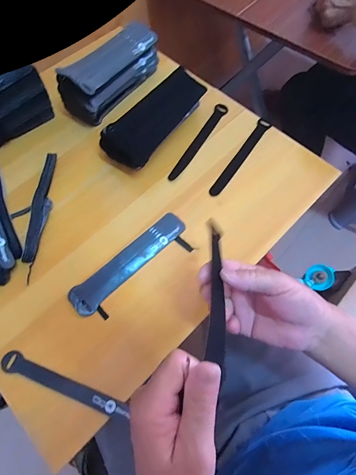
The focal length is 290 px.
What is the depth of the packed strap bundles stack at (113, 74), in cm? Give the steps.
Edges: (61, 98), (157, 39)
Real span ≈ 21.1 cm
Span in pixels = √((157 - 61)² + (98 - 39)²) = 113 px
Distance from the camera = focal length × real span / span in pixels = 290 × 21.1 / 113 = 54.2 cm
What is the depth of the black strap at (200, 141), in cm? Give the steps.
Edges: (224, 105), (168, 180)
Real span ≈ 17.1 cm
Span in pixels = √((224 - 168)² + (180 - 105)²) = 94 px
Distance from the camera = focal length × real span / span in pixels = 290 × 17.1 / 94 = 52.8 cm
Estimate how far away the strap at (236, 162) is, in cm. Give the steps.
Edges: (266, 120), (210, 195)
Real span ≈ 16.8 cm
Span in pixels = √((266 - 210)² + (195 - 120)²) = 94 px
Distance from the camera = focal length × real span / span in pixels = 290 × 16.8 / 94 = 51.8 cm
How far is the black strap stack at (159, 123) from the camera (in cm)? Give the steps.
Edges: (188, 73), (112, 159)
Real span ≈ 20.2 cm
Span in pixels = √((188 - 112)² + (159 - 73)²) = 115 px
Distance from the camera = focal length × real span / span in pixels = 290 × 20.2 / 115 = 50.9 cm
